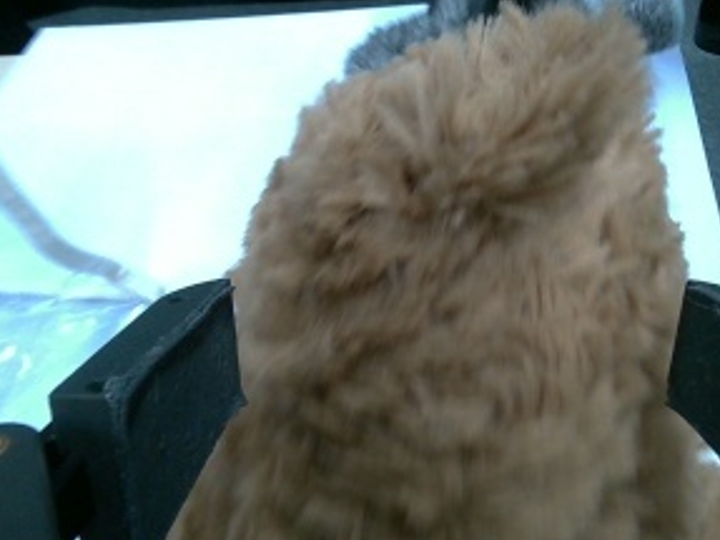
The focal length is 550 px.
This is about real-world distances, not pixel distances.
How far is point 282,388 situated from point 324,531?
0.100 feet

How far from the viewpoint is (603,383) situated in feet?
0.352

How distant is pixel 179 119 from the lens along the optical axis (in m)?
0.385

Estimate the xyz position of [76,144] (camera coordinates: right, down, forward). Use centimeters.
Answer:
(-19.4, -8.6, 39.2)

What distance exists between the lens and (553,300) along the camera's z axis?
0.113m

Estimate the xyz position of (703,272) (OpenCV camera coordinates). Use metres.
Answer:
(0.166, 0.001, 0.249)

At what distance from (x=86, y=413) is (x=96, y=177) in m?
0.343

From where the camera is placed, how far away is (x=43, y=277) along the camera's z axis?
1.067 ft

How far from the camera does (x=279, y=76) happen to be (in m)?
0.391

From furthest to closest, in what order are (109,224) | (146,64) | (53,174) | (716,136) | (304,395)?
(716,136)
(146,64)
(53,174)
(109,224)
(304,395)

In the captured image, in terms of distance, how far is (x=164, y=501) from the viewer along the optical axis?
2.98 inches

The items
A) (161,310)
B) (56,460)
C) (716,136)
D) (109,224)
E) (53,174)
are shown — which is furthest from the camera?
(716,136)

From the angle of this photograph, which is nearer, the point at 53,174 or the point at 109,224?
the point at 109,224

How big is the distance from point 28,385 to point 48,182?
0.147 metres

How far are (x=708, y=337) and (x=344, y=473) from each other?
7.3cm

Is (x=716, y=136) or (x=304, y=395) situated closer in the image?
(x=304, y=395)

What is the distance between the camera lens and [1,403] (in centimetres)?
29.0

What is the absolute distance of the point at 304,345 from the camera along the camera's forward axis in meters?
0.120

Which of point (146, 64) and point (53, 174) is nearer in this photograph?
point (53, 174)

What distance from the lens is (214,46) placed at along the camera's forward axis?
42.4cm

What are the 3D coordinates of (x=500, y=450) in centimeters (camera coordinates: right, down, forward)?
(2.7, 3.5, 10.2)

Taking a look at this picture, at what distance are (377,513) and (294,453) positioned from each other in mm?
22

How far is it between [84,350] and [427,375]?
0.245 metres
